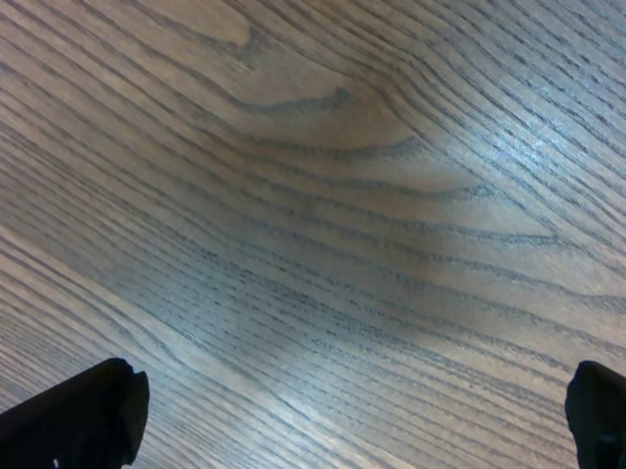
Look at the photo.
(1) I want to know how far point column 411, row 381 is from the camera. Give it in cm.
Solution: 17.8 cm
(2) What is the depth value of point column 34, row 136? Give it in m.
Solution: 0.172 m
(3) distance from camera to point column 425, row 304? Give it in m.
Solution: 0.167 m
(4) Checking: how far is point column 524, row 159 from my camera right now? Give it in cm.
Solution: 14.7 cm
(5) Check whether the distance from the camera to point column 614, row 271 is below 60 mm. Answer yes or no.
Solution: no
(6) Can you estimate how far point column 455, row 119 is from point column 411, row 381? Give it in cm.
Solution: 10.8 cm
